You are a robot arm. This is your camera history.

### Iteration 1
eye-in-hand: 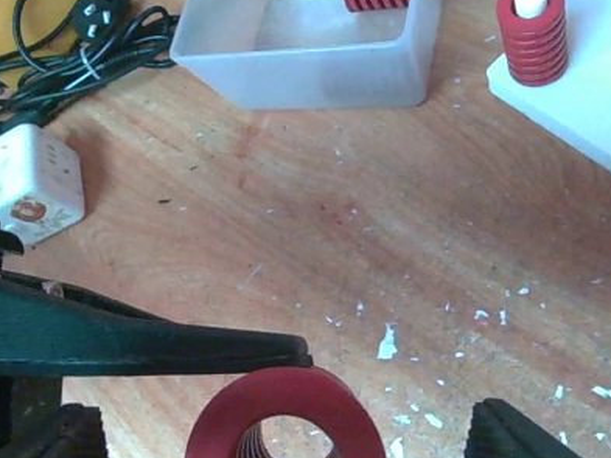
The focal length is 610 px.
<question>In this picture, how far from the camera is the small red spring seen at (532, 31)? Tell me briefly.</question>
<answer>Somewhere near 27.8 cm.</answer>
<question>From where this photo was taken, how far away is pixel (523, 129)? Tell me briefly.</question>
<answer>33.1 cm or so.</answer>
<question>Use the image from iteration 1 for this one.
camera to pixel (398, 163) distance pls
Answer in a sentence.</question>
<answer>It's 35.3 cm away.</answer>
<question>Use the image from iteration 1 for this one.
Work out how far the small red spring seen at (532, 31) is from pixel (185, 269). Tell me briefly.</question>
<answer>Somewhere around 23.8 cm.</answer>

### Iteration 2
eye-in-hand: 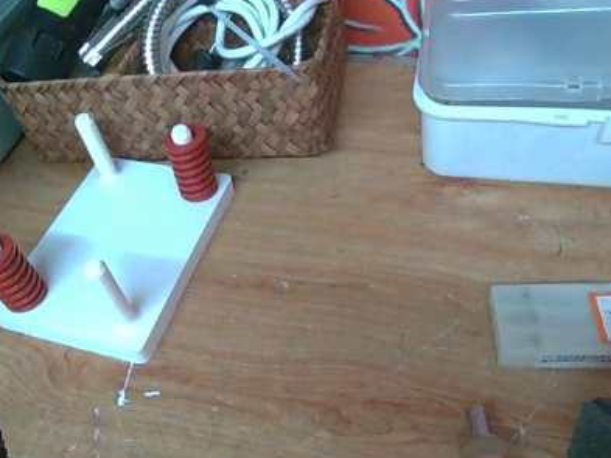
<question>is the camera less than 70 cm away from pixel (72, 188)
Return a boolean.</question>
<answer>True</answer>
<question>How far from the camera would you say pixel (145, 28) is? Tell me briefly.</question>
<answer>Close to 44.9 cm.</answer>
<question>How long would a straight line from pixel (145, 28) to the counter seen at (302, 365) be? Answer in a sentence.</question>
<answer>They're about 27.5 cm apart.</answer>

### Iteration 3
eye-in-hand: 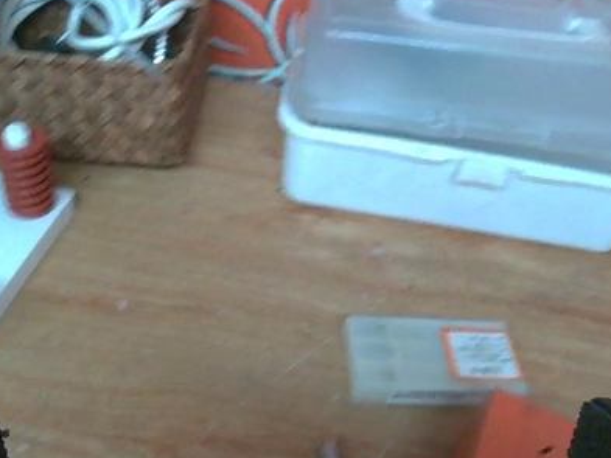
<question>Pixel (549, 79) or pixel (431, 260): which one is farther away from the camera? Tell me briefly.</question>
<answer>Farther: pixel (431, 260)</answer>

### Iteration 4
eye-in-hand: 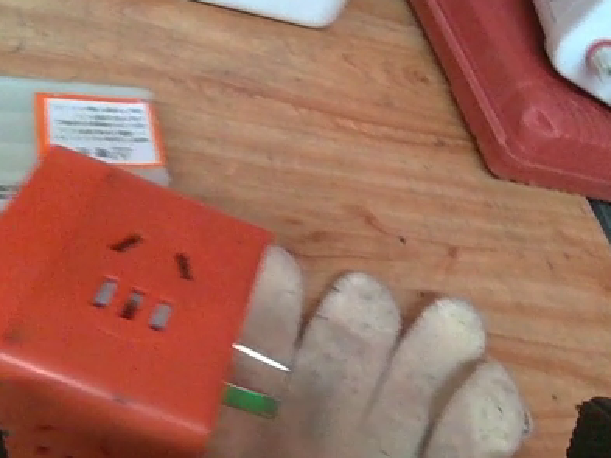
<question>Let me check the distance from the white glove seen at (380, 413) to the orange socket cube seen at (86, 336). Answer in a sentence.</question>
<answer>It's about 10.6 cm.</answer>
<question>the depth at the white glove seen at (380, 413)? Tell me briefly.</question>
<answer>About 19.2 cm.</answer>
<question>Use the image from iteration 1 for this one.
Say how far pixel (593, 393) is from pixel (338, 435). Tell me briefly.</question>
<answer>Just about 22.8 cm.</answer>
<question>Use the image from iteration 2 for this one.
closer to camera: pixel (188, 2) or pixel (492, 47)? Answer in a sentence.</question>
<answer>That's pixel (492, 47).</answer>
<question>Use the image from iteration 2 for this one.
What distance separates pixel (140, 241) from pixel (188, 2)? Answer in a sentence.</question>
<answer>I'd say 19.1 cm.</answer>
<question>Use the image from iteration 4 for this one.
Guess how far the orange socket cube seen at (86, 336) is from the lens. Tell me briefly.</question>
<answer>11.7 cm, roughly.</answer>
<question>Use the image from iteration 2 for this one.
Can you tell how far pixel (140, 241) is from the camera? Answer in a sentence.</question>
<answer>I'd say 43.1 cm.</answer>
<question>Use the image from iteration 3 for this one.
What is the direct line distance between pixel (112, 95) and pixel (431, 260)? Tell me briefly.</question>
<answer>About 24.0 cm.</answer>
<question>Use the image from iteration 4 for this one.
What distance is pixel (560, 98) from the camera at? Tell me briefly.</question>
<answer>About 29.8 cm from the camera.</answer>
